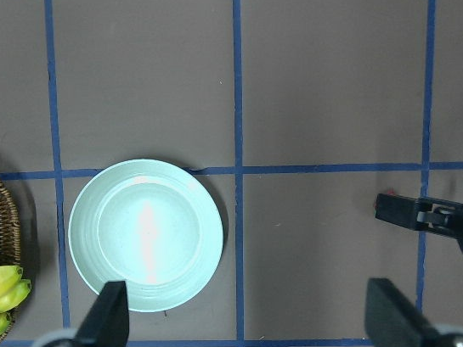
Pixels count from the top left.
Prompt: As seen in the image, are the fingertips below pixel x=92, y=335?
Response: no

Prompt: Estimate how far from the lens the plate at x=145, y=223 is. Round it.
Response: around 52 centimetres

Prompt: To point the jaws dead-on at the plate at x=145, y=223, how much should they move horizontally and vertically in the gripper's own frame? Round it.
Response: left: 11 centimetres / down: 8 centimetres

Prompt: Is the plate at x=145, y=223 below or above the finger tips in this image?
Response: above

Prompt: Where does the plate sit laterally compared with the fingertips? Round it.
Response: left: 11 centimetres

